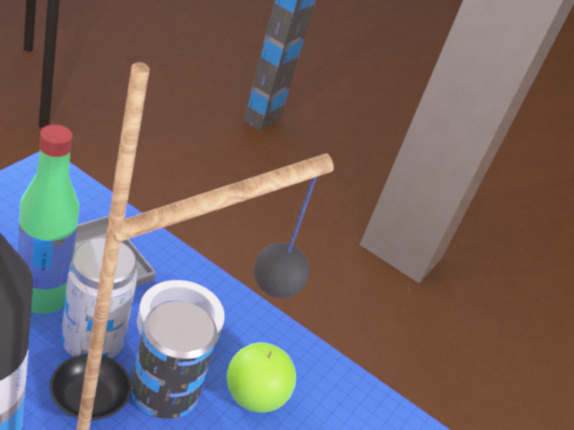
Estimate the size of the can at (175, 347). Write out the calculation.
True size ≈ 12.6 cm
Edge pixels: (158, 418), (187, 302)
Size in the image = sqrt((187 - 158)^2 + (418 - 302)^2) = 120 px
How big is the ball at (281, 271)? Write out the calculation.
True size ≈ 4.4 cm
Edge pixels: (281, 242), (281, 297)
Size in the image = 297 - 242 = 55 px
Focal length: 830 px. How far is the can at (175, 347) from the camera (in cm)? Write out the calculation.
Depth = focal length * true size / size in the image = 830 * 12.6 / 120 = 87.2 cm
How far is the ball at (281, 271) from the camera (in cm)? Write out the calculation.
Depth = focal length * true size / size in the image = 830 * 4.4 / 55 = 66.4 cm
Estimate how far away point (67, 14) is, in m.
2.69
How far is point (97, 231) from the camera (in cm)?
104.8
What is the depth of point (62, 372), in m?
0.86
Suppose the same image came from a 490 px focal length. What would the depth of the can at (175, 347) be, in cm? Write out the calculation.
Depth = focal length * true size / size in the image = 490 * 12.6 / 120 = 51.5 cm
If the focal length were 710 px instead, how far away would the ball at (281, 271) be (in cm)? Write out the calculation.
Depth = focal length * true size / size in the image = 710 * 4.4 / 55 = 56.8 cm
